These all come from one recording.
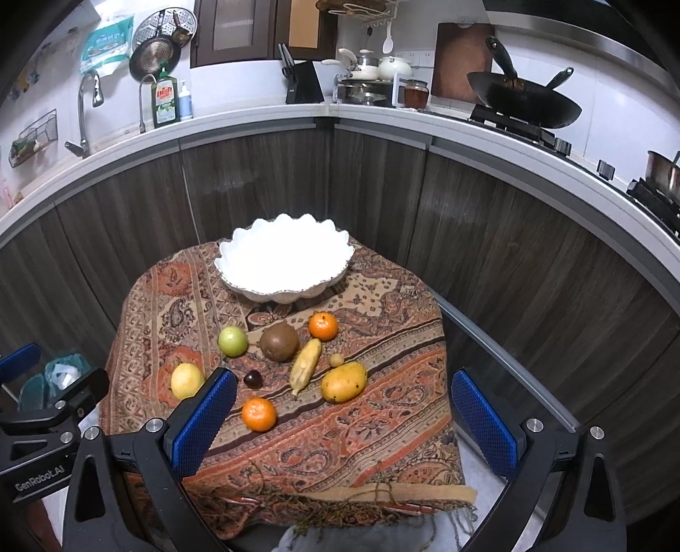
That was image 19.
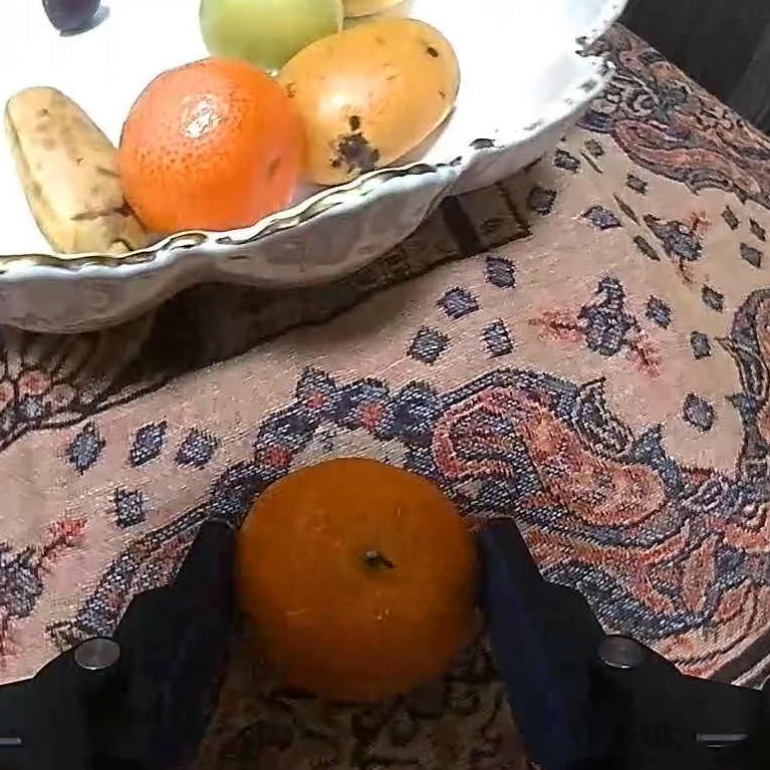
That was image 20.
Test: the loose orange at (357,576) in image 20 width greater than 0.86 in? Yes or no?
Yes
